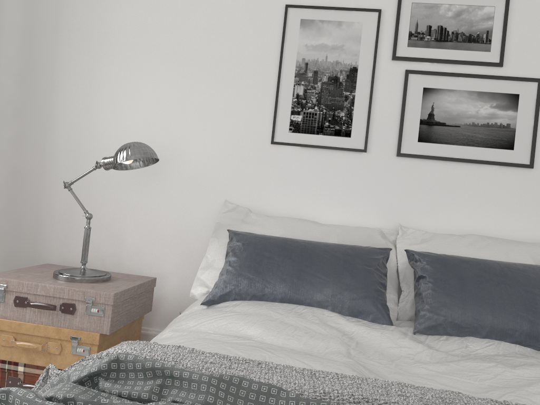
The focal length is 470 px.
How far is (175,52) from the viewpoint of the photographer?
2790 millimetres

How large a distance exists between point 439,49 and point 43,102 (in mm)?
2371

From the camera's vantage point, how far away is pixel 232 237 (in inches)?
90.6

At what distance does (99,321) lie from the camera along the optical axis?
2069 millimetres

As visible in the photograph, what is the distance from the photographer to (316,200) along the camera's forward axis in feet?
8.76

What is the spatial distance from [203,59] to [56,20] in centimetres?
98

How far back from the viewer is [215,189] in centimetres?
274

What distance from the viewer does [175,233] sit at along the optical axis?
2769mm

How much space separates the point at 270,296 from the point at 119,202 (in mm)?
1287

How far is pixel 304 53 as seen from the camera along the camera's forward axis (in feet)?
8.81

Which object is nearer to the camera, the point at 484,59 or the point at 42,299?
the point at 42,299

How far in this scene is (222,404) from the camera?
98cm

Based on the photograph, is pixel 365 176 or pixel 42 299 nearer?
pixel 42 299

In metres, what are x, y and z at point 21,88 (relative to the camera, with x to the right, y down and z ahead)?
(-1.55, -0.71, 2.91)

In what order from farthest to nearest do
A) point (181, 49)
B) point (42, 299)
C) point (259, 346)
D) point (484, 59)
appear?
point (181, 49) > point (484, 59) > point (42, 299) > point (259, 346)

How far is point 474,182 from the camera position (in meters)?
2.56

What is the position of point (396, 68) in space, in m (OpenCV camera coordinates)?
(0.71, -0.75, 2.63)

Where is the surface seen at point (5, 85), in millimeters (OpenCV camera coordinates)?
(-1655, -734, 2926)

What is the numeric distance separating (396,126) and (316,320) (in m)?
1.30

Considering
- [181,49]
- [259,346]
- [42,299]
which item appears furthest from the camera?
[181,49]

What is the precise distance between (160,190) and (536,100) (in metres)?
2.16

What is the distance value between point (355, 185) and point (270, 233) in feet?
1.97

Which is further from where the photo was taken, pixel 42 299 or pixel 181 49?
pixel 181 49
